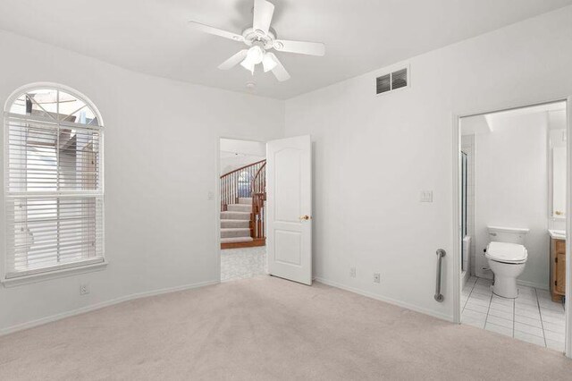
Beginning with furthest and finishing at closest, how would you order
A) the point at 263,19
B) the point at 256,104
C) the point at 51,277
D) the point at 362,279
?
the point at 256,104, the point at 362,279, the point at 51,277, the point at 263,19

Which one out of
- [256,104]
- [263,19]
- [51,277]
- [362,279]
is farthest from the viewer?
[256,104]

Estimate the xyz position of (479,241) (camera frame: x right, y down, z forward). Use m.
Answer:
(2.90, 0.76, 4.28)

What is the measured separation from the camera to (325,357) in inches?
87.3

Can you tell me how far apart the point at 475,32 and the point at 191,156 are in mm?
3367

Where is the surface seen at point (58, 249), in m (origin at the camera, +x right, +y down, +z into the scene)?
(-2.30, 0.60, 2.89)

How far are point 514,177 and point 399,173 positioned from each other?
2.10 m

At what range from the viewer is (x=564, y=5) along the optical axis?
7.30 ft

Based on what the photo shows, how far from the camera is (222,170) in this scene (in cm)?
1030

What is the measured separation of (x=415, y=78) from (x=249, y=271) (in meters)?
3.59

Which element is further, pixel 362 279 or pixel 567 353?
pixel 362 279

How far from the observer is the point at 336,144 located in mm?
3848

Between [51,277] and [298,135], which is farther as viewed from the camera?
[298,135]

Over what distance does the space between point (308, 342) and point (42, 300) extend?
258cm

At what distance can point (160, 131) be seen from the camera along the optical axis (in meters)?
3.59

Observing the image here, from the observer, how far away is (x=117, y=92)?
328 centimetres

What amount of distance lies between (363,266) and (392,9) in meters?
2.70

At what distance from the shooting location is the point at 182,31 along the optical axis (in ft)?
8.39

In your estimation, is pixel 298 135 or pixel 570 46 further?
pixel 298 135

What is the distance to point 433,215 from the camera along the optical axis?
9.65 feet

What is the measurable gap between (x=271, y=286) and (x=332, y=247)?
0.99 metres

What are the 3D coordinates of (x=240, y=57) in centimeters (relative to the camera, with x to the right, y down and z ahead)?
(-38, -112, 241)

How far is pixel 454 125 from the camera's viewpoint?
2797 mm
